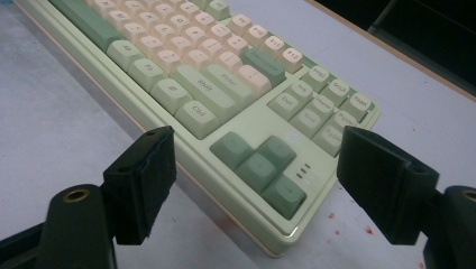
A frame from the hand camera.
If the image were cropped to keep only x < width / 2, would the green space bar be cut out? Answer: no
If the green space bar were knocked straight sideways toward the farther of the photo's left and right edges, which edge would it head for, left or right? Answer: right
